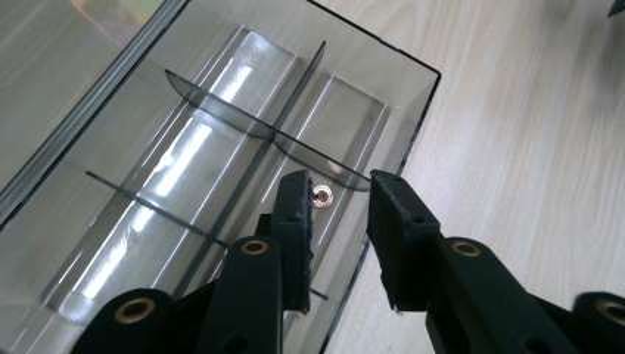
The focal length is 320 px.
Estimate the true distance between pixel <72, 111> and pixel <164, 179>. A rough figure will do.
5 centimetres
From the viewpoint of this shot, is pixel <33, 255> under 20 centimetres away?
yep
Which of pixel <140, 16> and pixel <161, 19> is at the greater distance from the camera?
pixel <140, 16>
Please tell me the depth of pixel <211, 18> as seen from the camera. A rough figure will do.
18 centimetres
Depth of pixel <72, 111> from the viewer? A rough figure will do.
12 centimetres
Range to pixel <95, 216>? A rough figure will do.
16 centimetres
